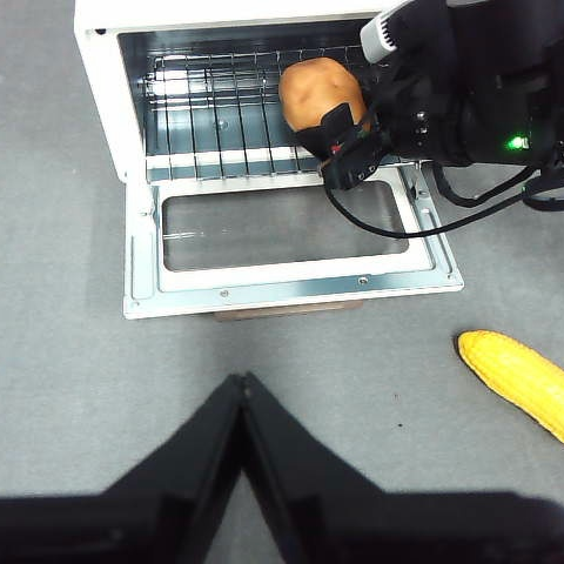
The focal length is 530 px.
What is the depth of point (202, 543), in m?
0.080
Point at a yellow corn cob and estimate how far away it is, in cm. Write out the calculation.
Location: (517, 373)
Edges: (523, 408), (552, 364)
Apparent size = sqrt((552 - 523)^2 + (408 - 364)^2) = 53 px
True size ≈ 4.2 cm
Depth = focal length * true size / apparent size = 530 * 4.2 / 53 = 42.0 cm
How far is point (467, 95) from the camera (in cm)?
31.9
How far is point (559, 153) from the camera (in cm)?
28.6
